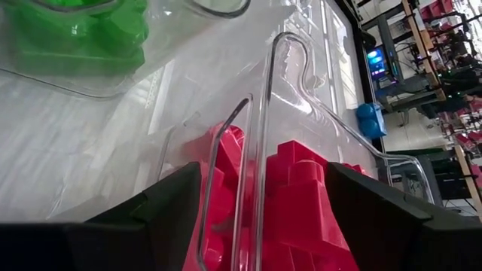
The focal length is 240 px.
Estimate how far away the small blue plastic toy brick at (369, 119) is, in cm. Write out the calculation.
True span ~ 7.2 cm
Edges: (366, 103), (374, 138)
Span in pixels = sqrt((374 - 366)**2 + (138 - 103)**2) = 36 px
Depth = focal length * true span / span in pixels = 240 * 7.2 / 36 = 48.0 cm
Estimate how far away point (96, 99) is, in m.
0.155
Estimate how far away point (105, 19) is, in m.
0.126
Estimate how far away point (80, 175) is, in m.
0.137
